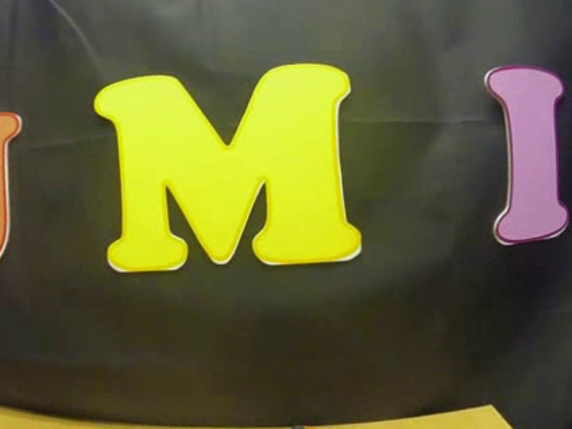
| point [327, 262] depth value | 67 cm. |
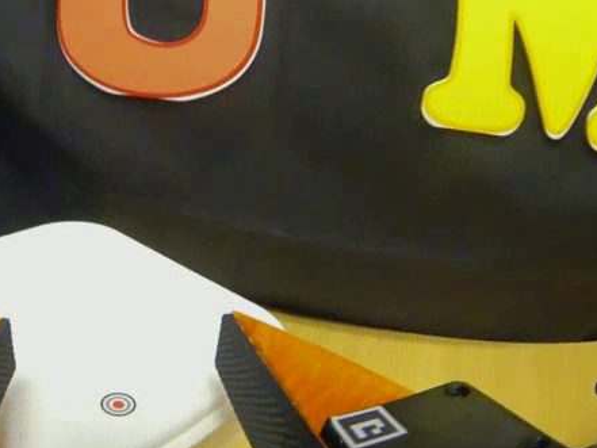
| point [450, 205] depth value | 46 cm. |
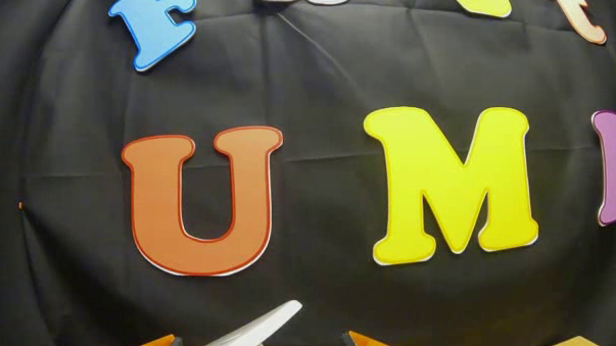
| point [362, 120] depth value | 58 cm. |
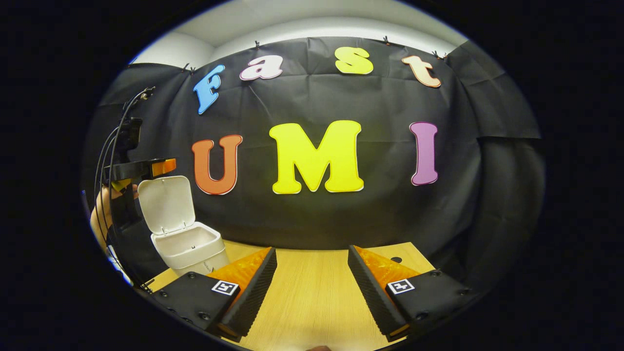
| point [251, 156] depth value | 68 cm. |
